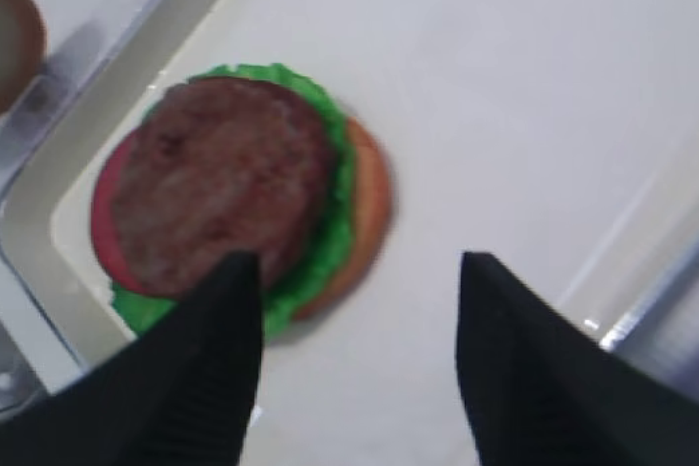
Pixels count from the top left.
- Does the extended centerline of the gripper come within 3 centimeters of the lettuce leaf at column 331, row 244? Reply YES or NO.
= NO
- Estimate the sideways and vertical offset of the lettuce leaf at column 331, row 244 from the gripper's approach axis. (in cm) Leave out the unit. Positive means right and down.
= (-1.0, 5.2)
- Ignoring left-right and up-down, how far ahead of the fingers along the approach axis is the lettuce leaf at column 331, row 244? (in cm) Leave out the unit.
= 11.3
